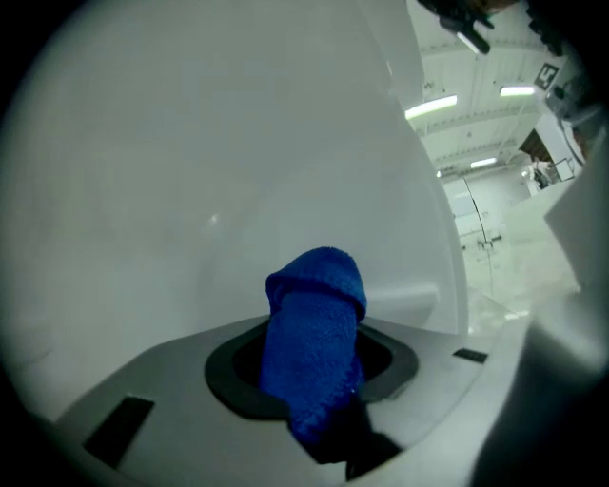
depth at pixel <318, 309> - 7.2 cm
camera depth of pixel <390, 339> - 6.2 cm
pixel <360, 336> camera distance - 7.2 cm
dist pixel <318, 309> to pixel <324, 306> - 0.4 cm
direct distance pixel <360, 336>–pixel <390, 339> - 1.7 cm
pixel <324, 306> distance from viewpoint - 7.3 cm
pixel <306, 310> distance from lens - 7.1 cm
